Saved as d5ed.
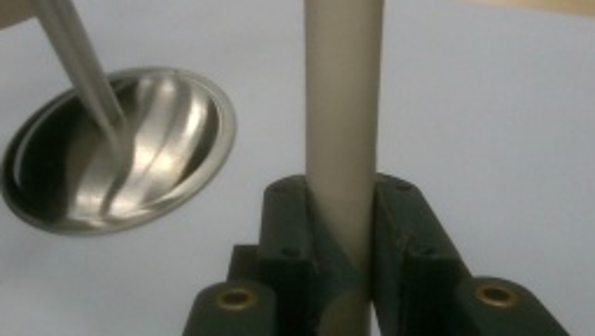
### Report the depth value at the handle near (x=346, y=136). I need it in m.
0.080

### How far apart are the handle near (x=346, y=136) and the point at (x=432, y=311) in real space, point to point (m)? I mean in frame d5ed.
0.029

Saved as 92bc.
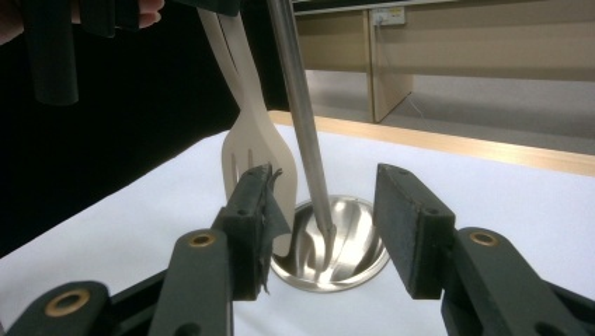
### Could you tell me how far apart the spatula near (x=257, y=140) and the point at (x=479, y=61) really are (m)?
1.608

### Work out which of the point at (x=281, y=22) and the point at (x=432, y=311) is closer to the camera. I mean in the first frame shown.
point at (x=432, y=311)

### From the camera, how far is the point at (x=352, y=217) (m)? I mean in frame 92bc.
0.368

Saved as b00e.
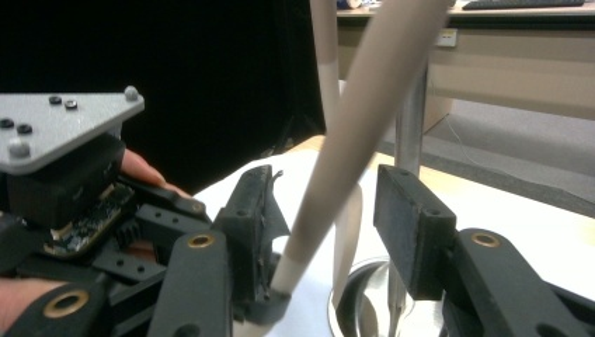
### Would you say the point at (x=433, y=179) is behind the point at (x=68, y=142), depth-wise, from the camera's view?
Yes.

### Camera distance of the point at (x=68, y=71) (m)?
0.674

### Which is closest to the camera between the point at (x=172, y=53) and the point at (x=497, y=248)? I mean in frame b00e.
point at (x=497, y=248)

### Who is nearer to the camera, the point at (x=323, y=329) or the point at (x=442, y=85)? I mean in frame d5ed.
point at (x=323, y=329)

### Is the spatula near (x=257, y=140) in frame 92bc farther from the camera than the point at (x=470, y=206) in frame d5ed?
No.

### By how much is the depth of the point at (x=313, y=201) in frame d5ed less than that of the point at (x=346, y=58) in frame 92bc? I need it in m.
1.709

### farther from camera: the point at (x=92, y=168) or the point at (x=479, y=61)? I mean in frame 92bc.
point at (x=479, y=61)

